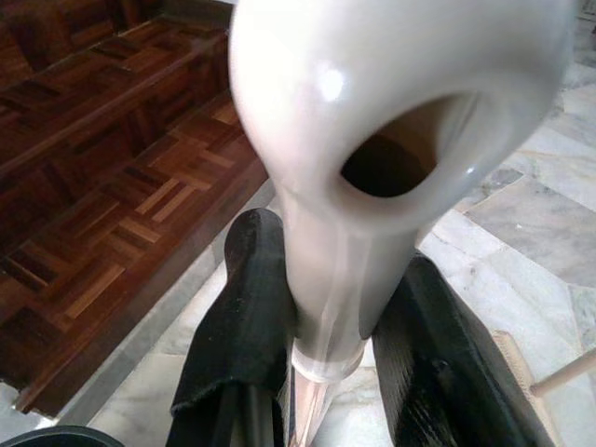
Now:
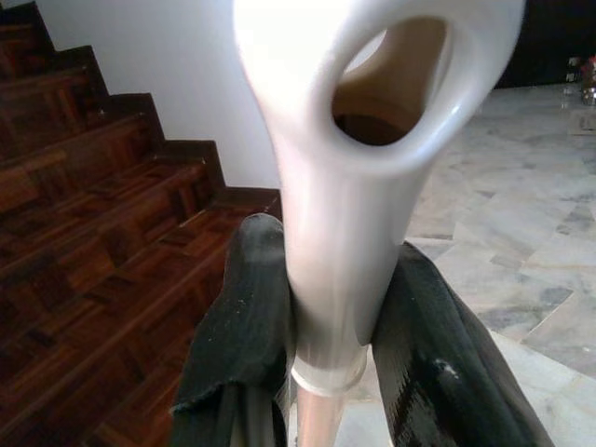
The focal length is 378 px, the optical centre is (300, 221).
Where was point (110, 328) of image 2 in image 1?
[28, 138]
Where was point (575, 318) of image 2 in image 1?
[518, 198]
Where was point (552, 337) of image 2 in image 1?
[493, 213]
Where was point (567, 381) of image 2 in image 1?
[495, 250]
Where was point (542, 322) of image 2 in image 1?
[487, 199]
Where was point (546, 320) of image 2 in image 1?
[491, 197]
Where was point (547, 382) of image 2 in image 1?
[477, 250]
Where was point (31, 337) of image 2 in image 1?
out of view
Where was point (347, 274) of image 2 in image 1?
moved
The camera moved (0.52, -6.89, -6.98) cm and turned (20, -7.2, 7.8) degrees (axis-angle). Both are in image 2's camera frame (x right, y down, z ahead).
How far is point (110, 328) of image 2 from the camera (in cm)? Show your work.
In image 1: (28, 138)
Lens distortion: small
Without the rotation = (28, 138) rotated by (-20, 7.2, -7.8) degrees = (95, 304)
Disparity in y = 304 - 328 = -24 px
Pixels from centre = 304 - 221 = 83 px
Depth = (focal length · move down - pixels from centre · move ahead) / disparity = (378 · (-6.89) - 83 · (-6.98)) / (-24) = (-2604.42 - (-579.34)) / (-24) = -2025.08 / (-24) = 84.4 cm
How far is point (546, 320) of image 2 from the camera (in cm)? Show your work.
In image 1: (491, 197)
Lens distortion: small
Without the rotation = (491, 197) rotated by (-20, 7.2, -7.8) degrees = (566, 302)
Disparity in x = 566 - 546 = 20 px
Pixels from centre = 566 - 300 = 266 px
Depth = (focal length · move right - pixels from centre · move ahead) / disparity = (378 · 0.52 - 266 · (-6.98)) / 20 = (196.56 - (-1856.68)) / 20 = 2053.24 / 20 = 102.7 cm
